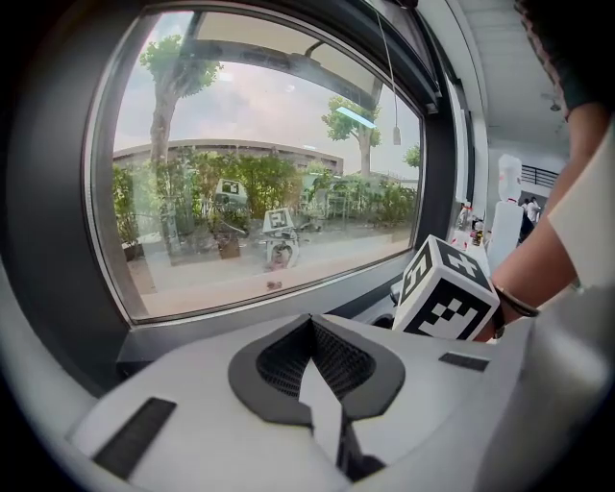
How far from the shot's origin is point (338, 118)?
0.829 feet

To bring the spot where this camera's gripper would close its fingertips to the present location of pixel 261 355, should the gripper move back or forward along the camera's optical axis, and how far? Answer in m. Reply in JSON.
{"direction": "back", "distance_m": 0.056}

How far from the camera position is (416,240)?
1.753ft

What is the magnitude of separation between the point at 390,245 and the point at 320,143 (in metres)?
0.393

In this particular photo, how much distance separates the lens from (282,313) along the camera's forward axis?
0.218 m

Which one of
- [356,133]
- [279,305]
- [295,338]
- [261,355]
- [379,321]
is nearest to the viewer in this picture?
[261,355]

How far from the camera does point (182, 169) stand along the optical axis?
0.151m

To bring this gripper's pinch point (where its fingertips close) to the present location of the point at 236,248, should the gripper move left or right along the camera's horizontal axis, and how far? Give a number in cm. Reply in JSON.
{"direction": "left", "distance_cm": 12.4}

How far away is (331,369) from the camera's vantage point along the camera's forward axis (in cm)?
7.5

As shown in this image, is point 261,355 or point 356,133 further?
point 356,133

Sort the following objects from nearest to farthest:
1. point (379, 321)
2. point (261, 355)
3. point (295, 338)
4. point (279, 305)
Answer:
point (261, 355) < point (295, 338) < point (379, 321) < point (279, 305)

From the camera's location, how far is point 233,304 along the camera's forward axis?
0.227 meters

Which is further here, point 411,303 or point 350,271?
point 350,271

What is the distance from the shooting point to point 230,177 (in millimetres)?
188

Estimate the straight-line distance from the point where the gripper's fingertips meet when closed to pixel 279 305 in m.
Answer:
0.151

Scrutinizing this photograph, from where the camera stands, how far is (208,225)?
7.46 inches

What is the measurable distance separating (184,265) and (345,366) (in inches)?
9.62

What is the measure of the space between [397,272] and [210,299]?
436 mm

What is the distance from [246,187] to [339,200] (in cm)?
18.8

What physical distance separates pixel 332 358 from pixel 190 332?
0.689ft

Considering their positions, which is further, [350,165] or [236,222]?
[350,165]

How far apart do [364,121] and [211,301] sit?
51.3cm

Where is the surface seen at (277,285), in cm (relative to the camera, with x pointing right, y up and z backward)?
(-6.1, -8.0, -27.1)

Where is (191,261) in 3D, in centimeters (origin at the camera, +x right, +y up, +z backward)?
(-18.0, -2.6, -18.7)

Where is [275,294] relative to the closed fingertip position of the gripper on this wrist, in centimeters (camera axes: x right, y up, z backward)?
(-7.1, -4.1, -15.4)

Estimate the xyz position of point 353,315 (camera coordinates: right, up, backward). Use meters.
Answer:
(0.091, -0.146, -0.275)

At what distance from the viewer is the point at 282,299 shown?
0.254 meters
